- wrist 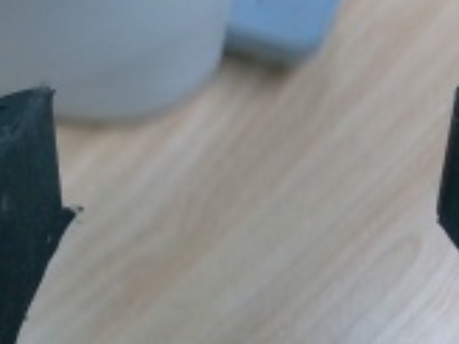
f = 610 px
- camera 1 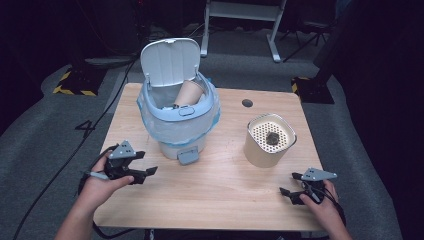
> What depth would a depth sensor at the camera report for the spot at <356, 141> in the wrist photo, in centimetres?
23.1 centimetres
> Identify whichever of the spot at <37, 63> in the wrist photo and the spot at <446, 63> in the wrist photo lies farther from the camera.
the spot at <446, 63> in the wrist photo
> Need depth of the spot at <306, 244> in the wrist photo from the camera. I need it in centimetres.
20.8 centimetres
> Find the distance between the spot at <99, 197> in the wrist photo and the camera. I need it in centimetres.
20.8 centimetres
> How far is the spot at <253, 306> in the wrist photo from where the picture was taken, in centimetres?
19.6 centimetres
